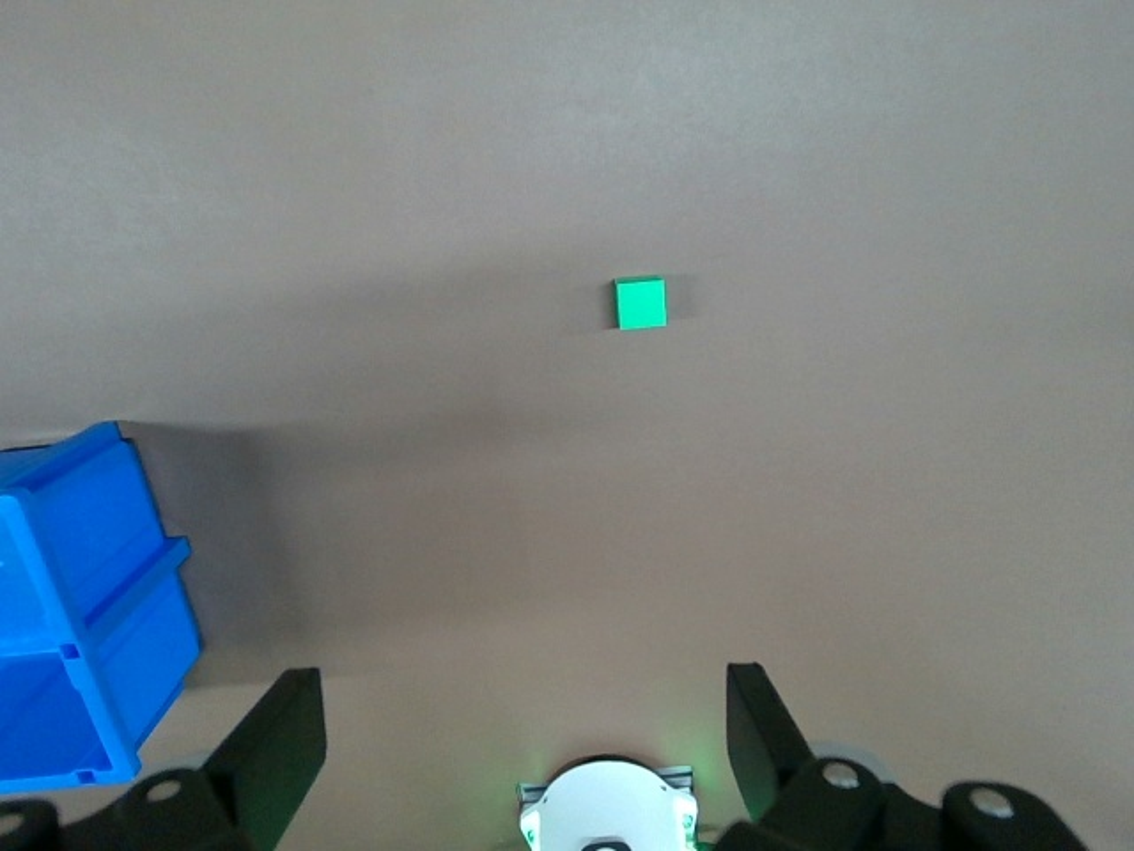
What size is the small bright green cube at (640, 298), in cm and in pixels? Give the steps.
Real span ≈ 3.8 cm
Edges: (639, 277), (643, 328)
Span in pixels = √((643 - 639)² + (328 - 277)²) = 51 px
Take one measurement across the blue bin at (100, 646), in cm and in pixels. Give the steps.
Real span ≈ 28.0 cm
Edges: (100, 424), (100, 782)
Span in pixels = 782 - 424 = 358 px
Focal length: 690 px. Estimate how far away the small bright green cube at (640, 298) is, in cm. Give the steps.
Distance = focal length × real span / span in pixels = 690 × 3.8 / 51 = 51.4 cm
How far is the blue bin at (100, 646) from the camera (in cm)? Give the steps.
Distance = focal length × real span / span in pixels = 690 × 28.0 / 358 = 54.0 cm
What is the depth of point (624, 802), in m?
0.670
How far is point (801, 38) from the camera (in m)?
0.479
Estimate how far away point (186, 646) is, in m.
0.631
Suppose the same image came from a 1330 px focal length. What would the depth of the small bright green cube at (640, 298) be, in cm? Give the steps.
Distance = focal length × real span / span in pixels = 1330 × 3.8 / 51 = 99.1 cm
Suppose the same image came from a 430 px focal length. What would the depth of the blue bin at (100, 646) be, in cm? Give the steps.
Distance = focal length × real span / span in pixels = 430 × 28.0 / 358 = 33.6 cm
